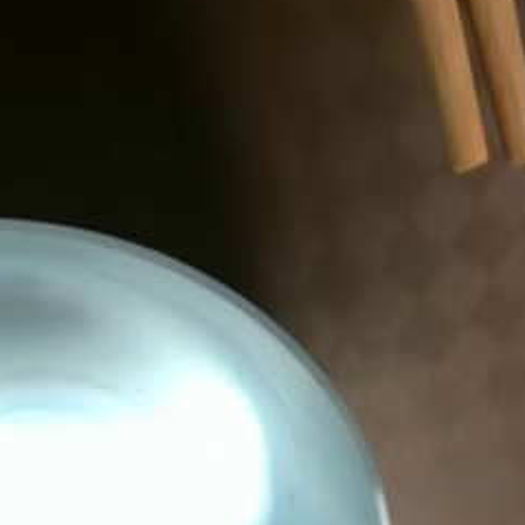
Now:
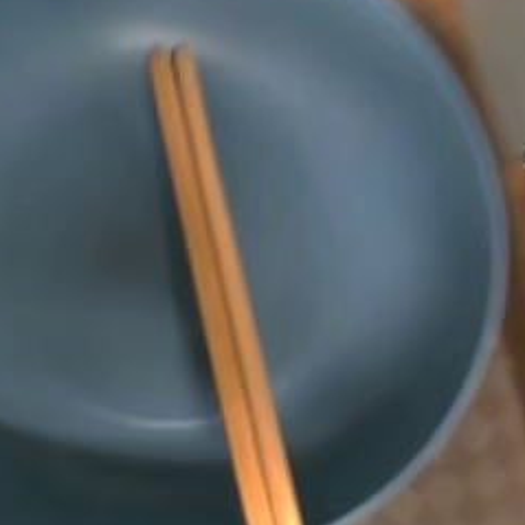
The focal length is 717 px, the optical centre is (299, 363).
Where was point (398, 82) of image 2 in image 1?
out of view
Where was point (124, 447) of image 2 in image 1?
out of view
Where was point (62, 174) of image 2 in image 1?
out of view
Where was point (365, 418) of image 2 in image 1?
out of view
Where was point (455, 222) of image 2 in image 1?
out of view
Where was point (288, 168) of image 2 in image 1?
out of view
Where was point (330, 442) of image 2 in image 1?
out of view
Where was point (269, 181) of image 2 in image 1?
out of view
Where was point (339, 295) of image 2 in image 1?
out of view
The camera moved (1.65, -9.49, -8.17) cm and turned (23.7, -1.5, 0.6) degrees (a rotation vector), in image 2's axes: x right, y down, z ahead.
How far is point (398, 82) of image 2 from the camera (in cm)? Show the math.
Same point in image 1: out of view, so can't triangulate
Depth by eye ≈ 23.8 cm
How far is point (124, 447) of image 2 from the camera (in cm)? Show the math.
Same point in image 1: out of view, so can't triangulate
Depth by eye ≈ 23.3 cm
